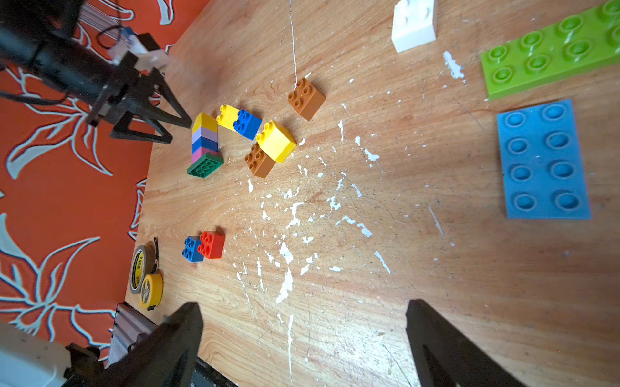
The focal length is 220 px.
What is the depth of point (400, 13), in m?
0.190
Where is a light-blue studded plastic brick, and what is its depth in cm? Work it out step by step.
Location: (545, 192)
Edge pixels: (532, 107), (549, 218)
Size in the image = √((549 − 532)² + (218 − 107)²) = 112 px
Real size ≈ 6.4 cm
Depth = focal length × real size ÷ size in the image = 220 × 6.4 ÷ 112 = 12.6 cm
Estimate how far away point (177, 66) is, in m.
0.633
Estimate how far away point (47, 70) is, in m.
0.268
